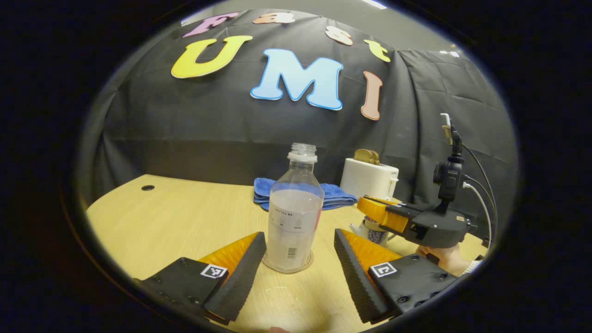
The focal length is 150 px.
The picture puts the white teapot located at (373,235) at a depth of 22cm.
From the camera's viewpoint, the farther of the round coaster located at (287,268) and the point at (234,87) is the point at (234,87).
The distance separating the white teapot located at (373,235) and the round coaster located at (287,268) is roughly 16cm.
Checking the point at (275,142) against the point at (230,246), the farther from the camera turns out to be the point at (275,142).
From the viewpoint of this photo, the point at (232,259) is 8cm away.
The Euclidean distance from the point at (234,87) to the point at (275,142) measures 30cm.
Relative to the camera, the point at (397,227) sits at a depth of 16cm.
